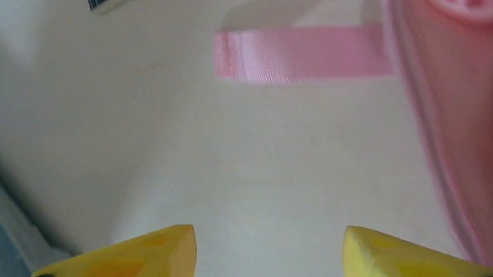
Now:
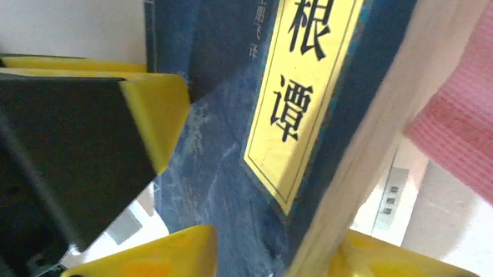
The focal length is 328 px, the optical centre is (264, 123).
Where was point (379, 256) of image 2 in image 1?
on the gripper
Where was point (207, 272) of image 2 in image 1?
on the gripper
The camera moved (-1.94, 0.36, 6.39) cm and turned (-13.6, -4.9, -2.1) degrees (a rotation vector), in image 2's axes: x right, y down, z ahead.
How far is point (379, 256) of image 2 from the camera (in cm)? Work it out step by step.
Match in image 1: it moves with the camera, so can't triangulate
Estimated depth ~ 7.2 cm
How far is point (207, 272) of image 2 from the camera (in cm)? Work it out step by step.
Match in image 1: it moves with the camera, so can't triangulate
Estimated depth ~ 8.6 cm
